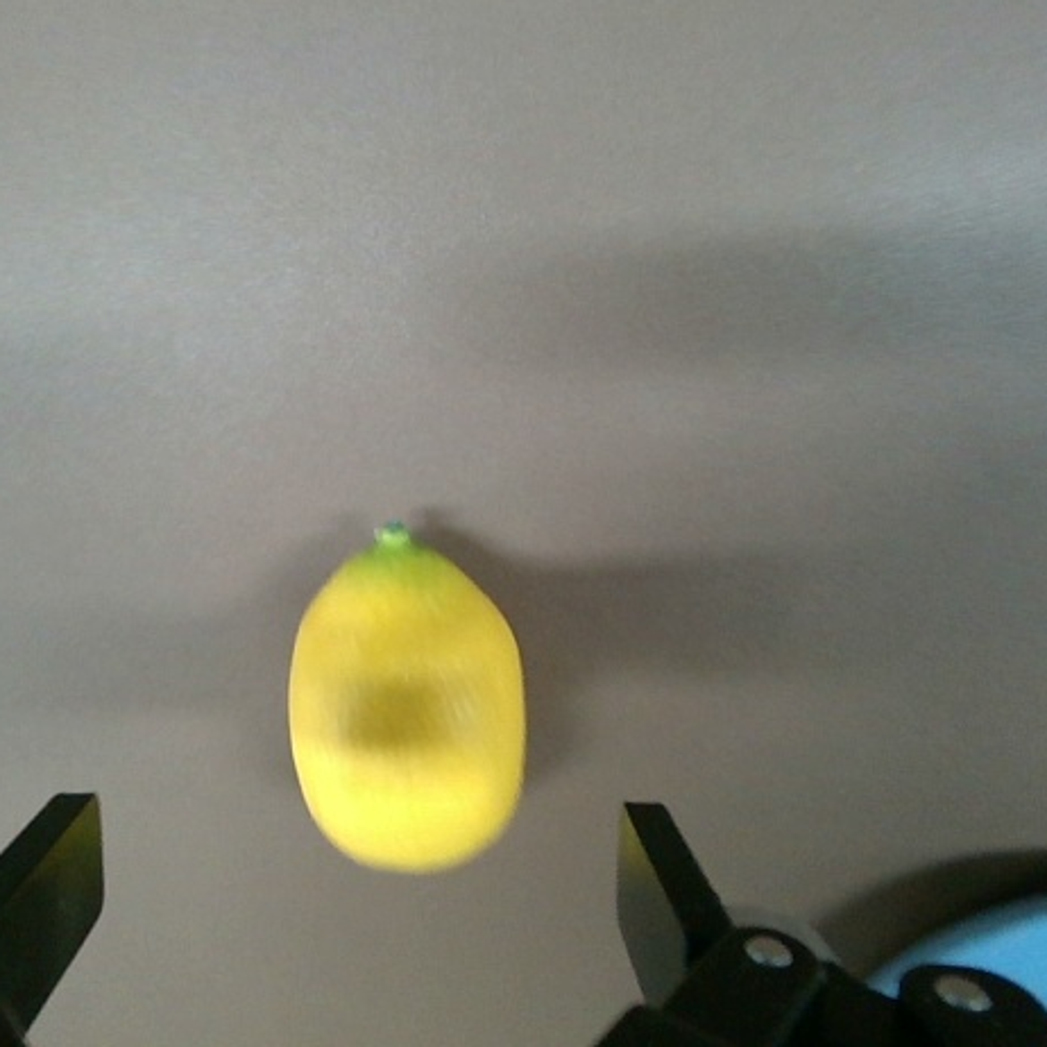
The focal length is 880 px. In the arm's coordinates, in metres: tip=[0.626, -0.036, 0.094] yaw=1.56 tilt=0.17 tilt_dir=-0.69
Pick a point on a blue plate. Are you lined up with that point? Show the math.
Blue plate: at (1027, 962)
Where the gripper would land: (393, 735)
Offset right in the image ≈ 0.178 m
Offset up in the image ≈ -0.090 m
Image right, in the arm's axes = (cos(yaw), sin(yaw)) = (cos(1.56), sin(1.56)) = (0.011, 1.000)
Image up, in the arm's axes = (-sin(yaw), cos(yaw)) = (-1.000, 0.011)
Move = offset right * image right + offset up * image up = 0.178 * (0.011, 1.000) + (-0.090) * (-1.000, 0.011) = (0.092, 0.177) m
Goal = tip + move = (0.626, -0.036) + (0.092, 0.177) = (0.718, 0.141) m
Length of the move = sqrt(0.092^2 + 0.177^2) = 0.199 m
Lined up (within 0.02 m)? 0.199 >= 0.02, so no
